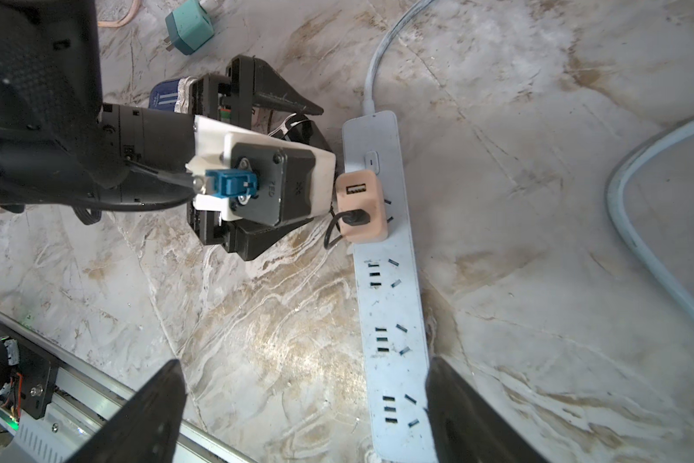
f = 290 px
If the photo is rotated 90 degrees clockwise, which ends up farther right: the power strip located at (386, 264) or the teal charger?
the teal charger
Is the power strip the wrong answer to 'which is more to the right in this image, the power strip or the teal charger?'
no
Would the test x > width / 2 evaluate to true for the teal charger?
no
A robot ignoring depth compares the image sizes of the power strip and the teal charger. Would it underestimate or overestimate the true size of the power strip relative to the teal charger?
overestimate
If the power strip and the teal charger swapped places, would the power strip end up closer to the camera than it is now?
no
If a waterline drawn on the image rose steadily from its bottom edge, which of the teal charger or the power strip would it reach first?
the power strip
